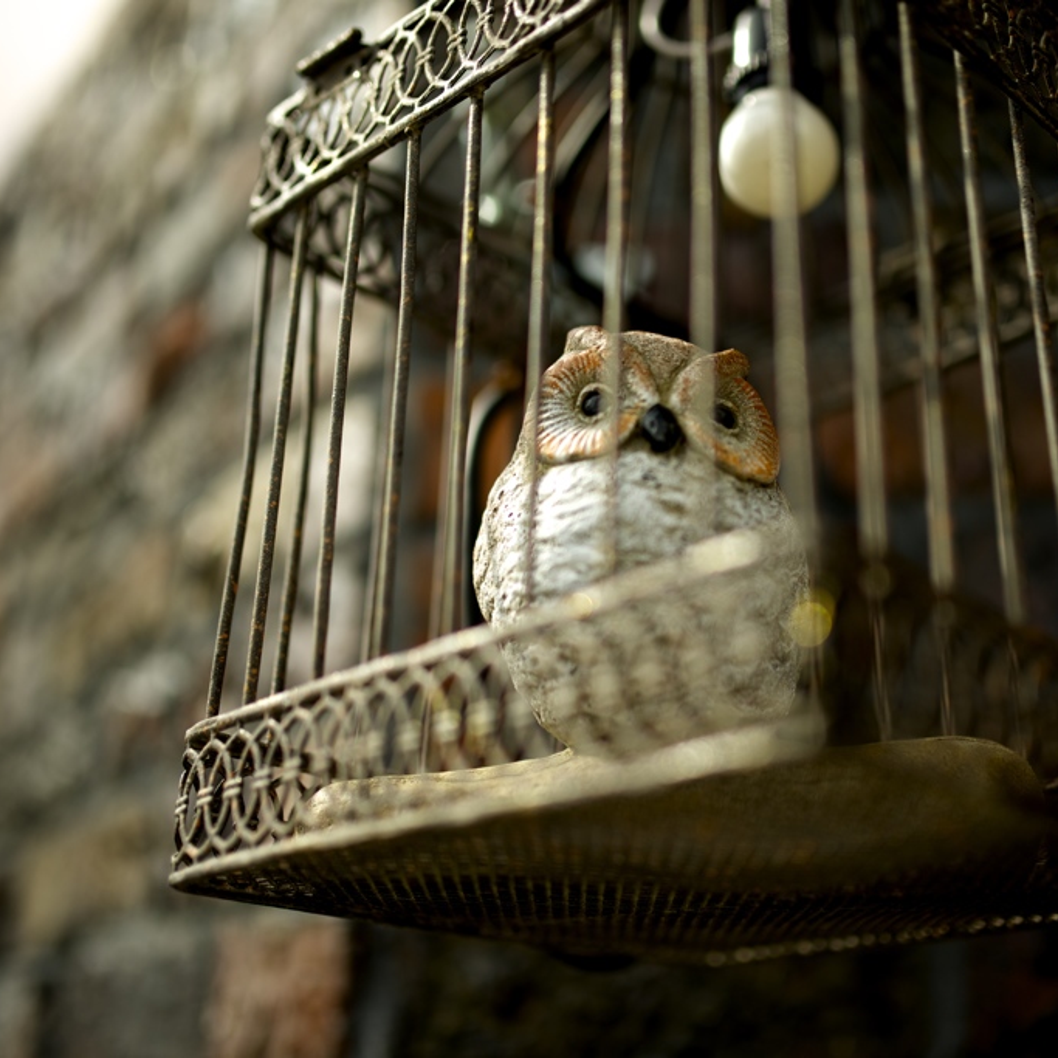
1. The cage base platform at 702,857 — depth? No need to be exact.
Roughly 60 centimetres.
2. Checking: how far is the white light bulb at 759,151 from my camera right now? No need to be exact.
Roughly 78 centimetres.
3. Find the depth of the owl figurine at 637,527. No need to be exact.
Looks like 63 centimetres.
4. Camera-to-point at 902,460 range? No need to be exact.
Around 105 centimetres.
